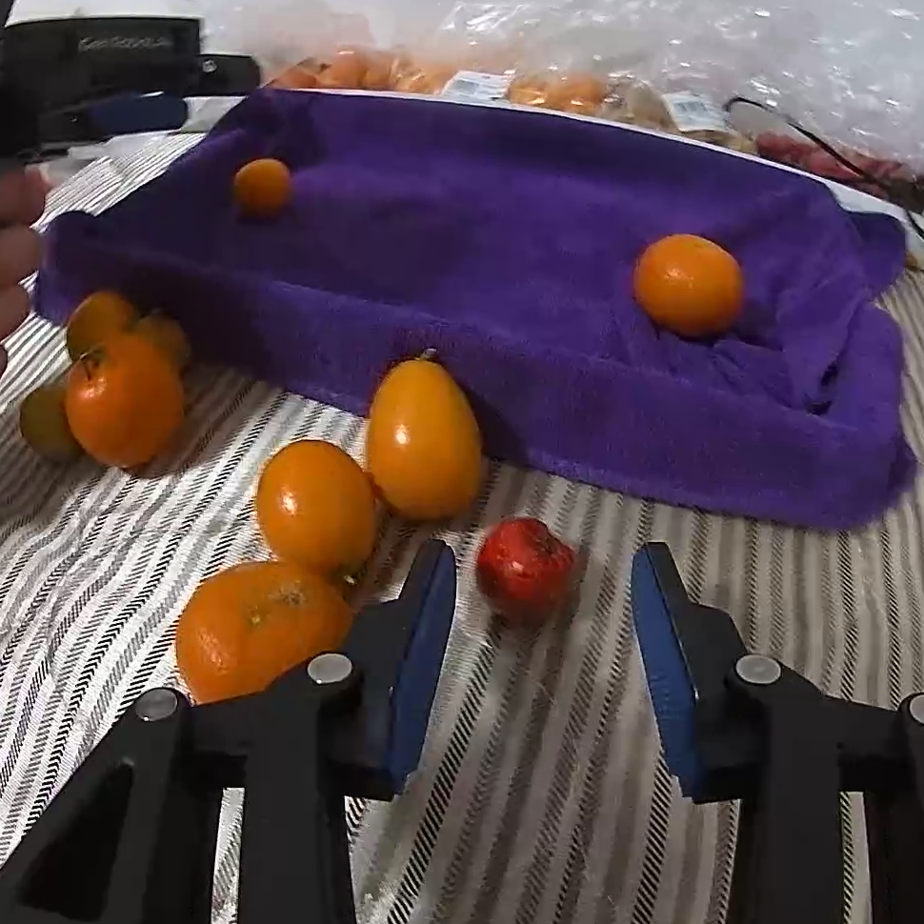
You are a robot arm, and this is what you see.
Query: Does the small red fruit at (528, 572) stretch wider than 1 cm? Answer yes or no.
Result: yes
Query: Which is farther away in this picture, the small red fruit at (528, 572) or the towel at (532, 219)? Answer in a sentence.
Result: Of the pair the small red fruit at (528, 572) and the towel at (532, 219), the one farther out is the towel.
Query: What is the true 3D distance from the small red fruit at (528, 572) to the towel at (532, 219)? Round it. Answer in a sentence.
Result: distance from the small red fruit at (528, 572) to the towel at (532, 219) is roughly 19 cm
